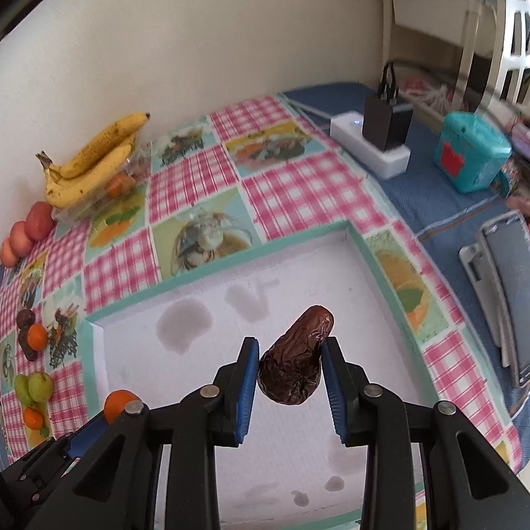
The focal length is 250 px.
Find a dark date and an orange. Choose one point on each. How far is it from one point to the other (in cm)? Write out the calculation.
Dark date: at (289, 369), depth ≈ 11.8 cm
Orange: at (117, 400), depth ≈ 14.1 cm
Gap in the image plane ≈ 13.8 cm
Depth gap = 14.1 - 11.8 = 2.3 cm
Total distance = √(gap in the image plane² + depth gap²) = √(13.8² + 2.3²) = 14.0 cm
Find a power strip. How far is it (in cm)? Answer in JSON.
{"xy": [387, 164], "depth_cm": 25.1}
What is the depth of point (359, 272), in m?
0.22
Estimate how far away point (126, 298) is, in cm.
20.6
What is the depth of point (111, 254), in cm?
26.2
